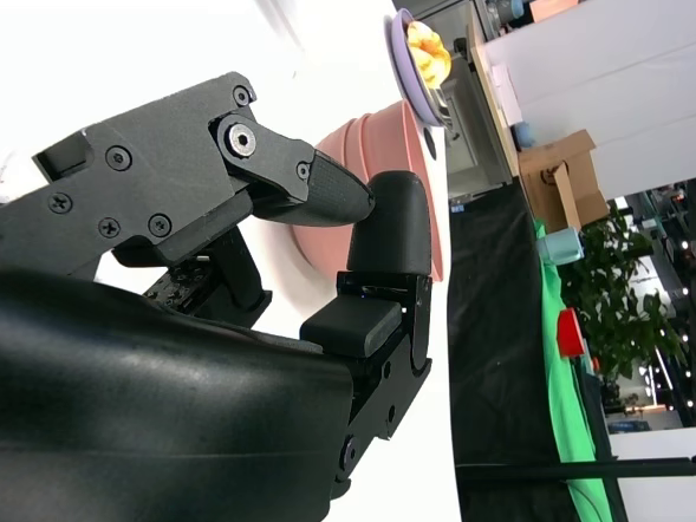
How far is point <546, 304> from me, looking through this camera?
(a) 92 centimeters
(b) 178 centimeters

(a) 92 centimeters

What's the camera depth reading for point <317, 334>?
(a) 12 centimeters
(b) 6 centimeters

(a) 12 centimeters

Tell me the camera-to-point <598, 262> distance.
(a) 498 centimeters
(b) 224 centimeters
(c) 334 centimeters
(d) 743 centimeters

(c) 334 centimeters

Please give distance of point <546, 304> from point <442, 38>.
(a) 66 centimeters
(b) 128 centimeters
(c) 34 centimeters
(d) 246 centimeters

(b) 128 centimeters

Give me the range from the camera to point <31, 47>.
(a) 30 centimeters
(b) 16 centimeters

(b) 16 centimeters

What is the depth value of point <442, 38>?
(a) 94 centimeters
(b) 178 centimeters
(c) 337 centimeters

(b) 178 centimeters

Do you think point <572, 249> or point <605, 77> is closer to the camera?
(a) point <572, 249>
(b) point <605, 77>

(a) point <572, 249>

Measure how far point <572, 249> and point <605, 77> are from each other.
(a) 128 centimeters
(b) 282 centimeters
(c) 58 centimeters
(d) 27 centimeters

(a) 128 centimeters

